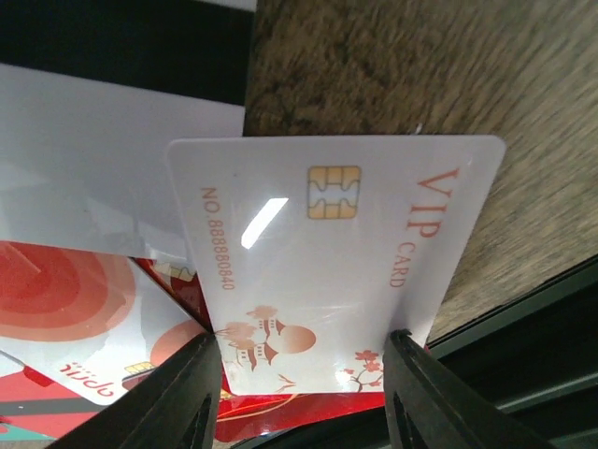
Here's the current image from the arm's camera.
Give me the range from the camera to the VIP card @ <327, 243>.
6.9 cm
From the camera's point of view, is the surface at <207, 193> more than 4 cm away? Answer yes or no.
yes
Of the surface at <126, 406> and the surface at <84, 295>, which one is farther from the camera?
the surface at <84, 295>
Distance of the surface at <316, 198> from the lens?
6.3 cm
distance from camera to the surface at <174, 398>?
6.4 cm
